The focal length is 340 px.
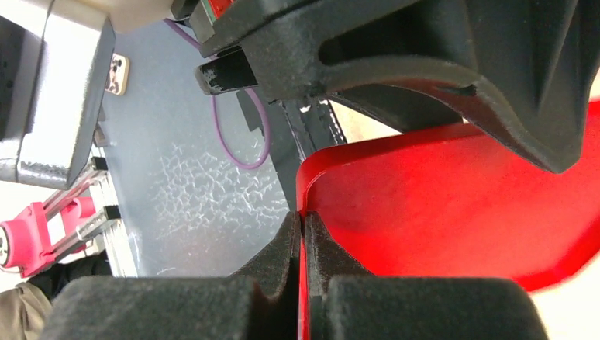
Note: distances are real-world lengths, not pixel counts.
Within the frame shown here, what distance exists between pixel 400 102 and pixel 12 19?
12.4 cm

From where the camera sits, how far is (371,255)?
185 millimetres

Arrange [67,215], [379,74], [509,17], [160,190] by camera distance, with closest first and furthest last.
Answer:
[379,74]
[509,17]
[160,190]
[67,215]

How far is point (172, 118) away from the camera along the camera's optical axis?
1.943 ft

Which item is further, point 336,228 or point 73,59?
point 336,228

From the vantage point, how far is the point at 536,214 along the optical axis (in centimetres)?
20.2

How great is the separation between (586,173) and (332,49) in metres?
0.201

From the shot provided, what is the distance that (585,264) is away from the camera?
259 millimetres

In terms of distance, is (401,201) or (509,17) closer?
(509,17)

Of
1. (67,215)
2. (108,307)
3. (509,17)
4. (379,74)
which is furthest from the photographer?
(67,215)

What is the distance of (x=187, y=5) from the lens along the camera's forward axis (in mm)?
80

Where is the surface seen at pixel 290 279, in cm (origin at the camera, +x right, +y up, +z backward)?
(-0.2, -2.5, -7.5)

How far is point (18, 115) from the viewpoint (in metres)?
0.063

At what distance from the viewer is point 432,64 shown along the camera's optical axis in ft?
0.214

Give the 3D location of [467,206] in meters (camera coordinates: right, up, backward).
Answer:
(0.089, -0.019, -0.176)

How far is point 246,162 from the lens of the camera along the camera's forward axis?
50.4cm

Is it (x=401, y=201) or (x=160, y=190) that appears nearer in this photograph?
(x=401, y=201)

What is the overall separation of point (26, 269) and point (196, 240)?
545 millimetres

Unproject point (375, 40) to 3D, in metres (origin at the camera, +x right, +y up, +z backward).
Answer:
(0.014, 0.025, -0.064)

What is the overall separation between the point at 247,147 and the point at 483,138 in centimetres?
39.2

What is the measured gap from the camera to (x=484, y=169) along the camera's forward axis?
0.159m

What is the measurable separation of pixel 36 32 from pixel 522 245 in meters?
0.273

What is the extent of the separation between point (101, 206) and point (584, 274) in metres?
0.814
